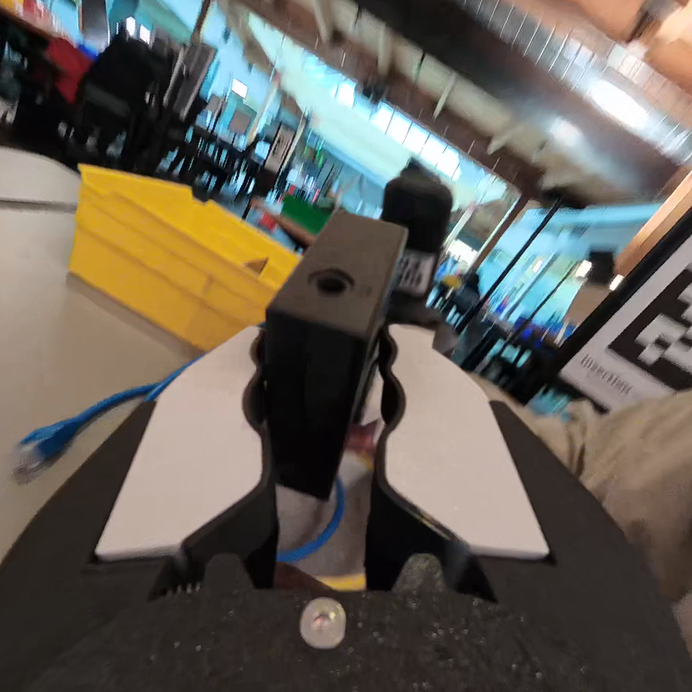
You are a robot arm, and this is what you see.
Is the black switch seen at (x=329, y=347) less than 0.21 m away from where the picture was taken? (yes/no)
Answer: yes
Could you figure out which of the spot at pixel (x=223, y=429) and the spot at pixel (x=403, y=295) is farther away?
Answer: spot at pixel (x=403, y=295)
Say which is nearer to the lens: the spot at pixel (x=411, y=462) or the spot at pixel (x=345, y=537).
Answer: spot at pixel (x=411, y=462)
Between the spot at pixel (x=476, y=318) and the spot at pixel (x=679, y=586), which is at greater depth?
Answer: spot at pixel (x=476, y=318)
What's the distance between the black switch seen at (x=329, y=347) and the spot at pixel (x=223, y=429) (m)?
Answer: 0.030
